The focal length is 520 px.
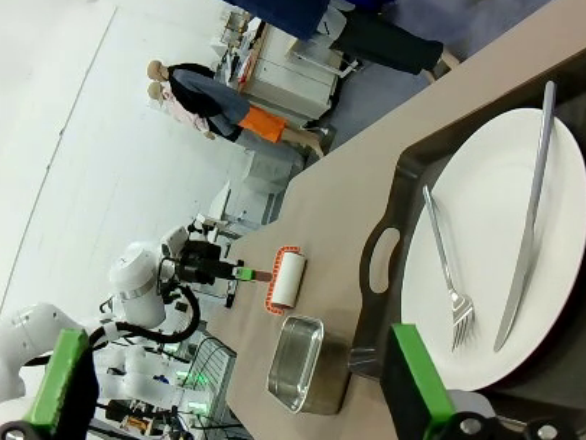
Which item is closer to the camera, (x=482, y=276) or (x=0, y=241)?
(x=482, y=276)

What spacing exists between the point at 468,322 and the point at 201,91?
3460 mm

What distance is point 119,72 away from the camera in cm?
483.0

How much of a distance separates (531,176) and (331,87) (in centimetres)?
400.4

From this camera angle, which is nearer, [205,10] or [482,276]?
[482,276]

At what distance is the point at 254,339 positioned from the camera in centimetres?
118.0

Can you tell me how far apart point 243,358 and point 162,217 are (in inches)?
156.80

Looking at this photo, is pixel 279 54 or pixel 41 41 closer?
pixel 279 54

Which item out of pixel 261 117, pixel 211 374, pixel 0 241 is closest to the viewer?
pixel 211 374

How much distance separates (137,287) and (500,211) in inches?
31.97

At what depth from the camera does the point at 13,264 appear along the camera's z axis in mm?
4499

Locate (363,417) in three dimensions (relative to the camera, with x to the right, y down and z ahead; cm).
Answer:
(8.5, 23.4, 59.2)

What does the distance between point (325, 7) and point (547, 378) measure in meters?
2.013

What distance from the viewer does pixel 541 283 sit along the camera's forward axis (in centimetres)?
37.1

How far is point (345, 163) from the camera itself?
977 mm

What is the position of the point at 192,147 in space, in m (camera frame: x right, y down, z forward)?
(-0.986, -0.711, 5.097)

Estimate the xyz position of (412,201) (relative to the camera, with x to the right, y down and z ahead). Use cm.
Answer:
(15.0, -2.3, 65.3)

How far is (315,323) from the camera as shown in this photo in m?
0.700

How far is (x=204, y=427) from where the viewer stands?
205.5cm

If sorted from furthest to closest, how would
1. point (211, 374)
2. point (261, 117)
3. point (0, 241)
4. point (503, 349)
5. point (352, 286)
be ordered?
1. point (0, 241)
2. point (261, 117)
3. point (211, 374)
4. point (352, 286)
5. point (503, 349)

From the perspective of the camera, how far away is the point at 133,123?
4891 millimetres

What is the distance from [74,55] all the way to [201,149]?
160.0cm

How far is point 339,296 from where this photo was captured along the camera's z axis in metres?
0.796
